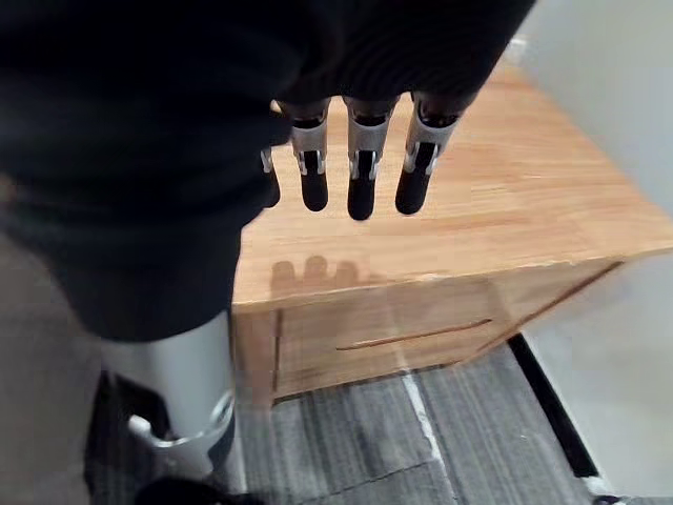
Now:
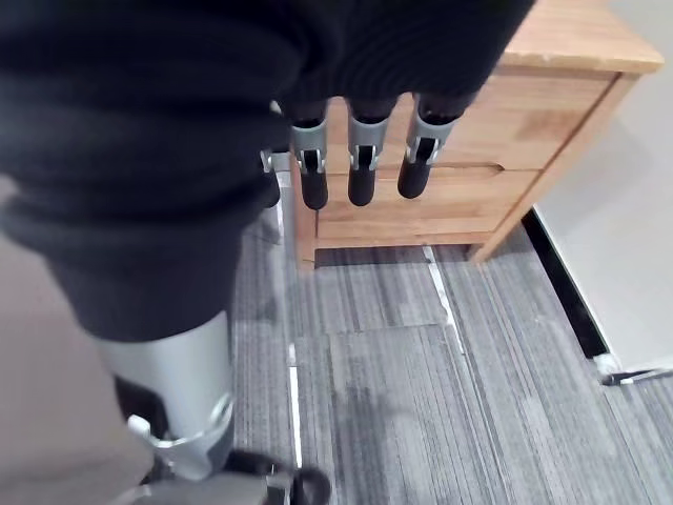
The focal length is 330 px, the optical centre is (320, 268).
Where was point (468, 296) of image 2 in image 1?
[450, 415]
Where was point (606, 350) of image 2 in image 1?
[596, 473]
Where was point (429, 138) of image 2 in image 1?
on the gripper
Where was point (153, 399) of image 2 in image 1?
on the gripper
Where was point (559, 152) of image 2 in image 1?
[558, 301]
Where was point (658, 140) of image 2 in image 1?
[647, 268]
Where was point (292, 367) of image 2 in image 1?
out of view
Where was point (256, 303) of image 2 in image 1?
hidden
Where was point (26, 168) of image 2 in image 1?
on the gripper
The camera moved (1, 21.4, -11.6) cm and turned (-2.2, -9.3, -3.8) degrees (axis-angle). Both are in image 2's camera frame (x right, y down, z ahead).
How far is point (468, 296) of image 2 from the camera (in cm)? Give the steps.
Same point in image 1: (450, 415)
Lens distortion: small
With the camera's turn undone = (450, 415) rotated by (2.2, 9.3, 3.8) degrees = (503, 422)
Disparity in y = 422 - 296 = 126 px
Pixels from centre = 422 - 268 = 154 px
Depth = (focal length · move down - pixels from centre · move ahead) / disparity = (330 · 21.4 - 154 · (-11.6)) / 126 = (7062 - (-1786.4)) / 126 = 8848.4 / 126 = 70.2 cm
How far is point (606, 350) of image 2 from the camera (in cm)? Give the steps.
Same point in image 1: (596, 473)
Lens distortion: small
With the camera's turn undone = (596, 473) rotated by (2.2, 9.3, 3.8) degrees = (676, 510)
Disparity in y = 510 - 350 = 160 px
Pixels from centre = 510 - 268 = 242 px
Depth = (focal length · move down - pixels from centre · move ahead) / disparity = (330 · 21.4 - 242 · (-11.6)) / 160 = (7062 - (-2807.2)) / 160 = 9869.2 / 160 = 61.7 cm
